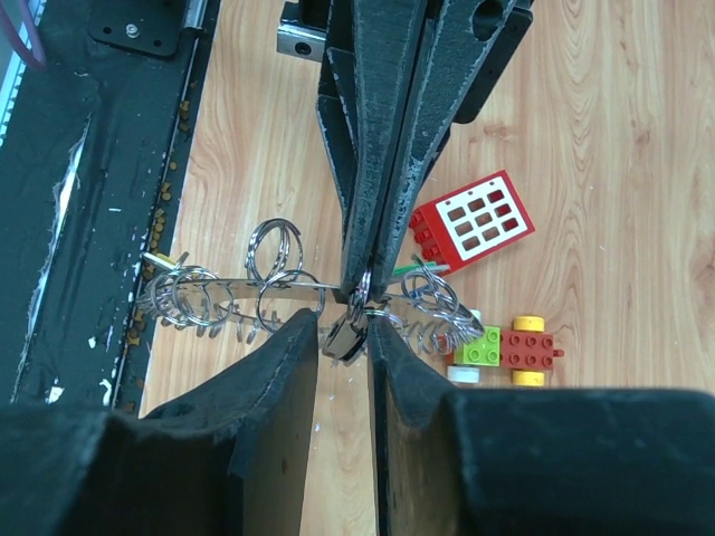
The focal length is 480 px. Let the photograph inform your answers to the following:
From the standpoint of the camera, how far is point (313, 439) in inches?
15.31

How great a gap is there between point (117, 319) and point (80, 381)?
2.01 inches

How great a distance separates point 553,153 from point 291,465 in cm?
47.8

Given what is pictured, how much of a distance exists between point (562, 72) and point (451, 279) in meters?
0.27

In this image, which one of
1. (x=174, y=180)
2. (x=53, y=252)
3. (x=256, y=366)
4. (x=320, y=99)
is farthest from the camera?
(x=174, y=180)

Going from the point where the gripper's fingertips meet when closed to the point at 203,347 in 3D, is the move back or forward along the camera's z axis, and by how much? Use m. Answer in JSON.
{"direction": "forward", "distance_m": 0.232}

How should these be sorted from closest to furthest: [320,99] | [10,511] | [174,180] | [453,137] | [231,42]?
[10,511] < [320,99] < [174,180] < [231,42] < [453,137]

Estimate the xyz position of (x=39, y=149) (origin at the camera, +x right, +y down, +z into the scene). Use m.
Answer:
(-0.249, -0.093, 0.374)

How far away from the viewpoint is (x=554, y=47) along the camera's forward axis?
520mm

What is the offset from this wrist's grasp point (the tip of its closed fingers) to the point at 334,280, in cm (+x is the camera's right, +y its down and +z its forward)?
(-1.5, -0.6, 26.6)

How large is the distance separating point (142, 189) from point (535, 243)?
363 mm

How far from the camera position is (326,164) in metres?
0.43

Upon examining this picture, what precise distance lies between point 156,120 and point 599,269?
1.448ft

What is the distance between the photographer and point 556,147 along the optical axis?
49.7cm

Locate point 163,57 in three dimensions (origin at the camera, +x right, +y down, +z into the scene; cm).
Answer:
(-16.6, -18.0, 40.7)

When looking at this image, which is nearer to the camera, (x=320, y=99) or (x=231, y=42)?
(x=320, y=99)

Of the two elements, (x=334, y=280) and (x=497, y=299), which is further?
(x=497, y=299)

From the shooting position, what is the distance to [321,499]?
1.255ft

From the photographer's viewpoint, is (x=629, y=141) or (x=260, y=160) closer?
(x=260, y=160)

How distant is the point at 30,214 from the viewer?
1.193ft

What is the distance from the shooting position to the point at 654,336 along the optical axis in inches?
19.13

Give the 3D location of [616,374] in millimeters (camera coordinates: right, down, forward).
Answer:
(254, 105, 468)

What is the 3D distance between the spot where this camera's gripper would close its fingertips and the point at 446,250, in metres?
0.28

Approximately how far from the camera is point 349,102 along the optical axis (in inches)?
5.87

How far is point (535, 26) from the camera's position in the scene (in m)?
0.52

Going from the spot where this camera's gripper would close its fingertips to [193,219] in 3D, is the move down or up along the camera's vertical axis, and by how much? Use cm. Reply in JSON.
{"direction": "up", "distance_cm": 5.7}

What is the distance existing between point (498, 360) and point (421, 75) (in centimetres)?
31.1
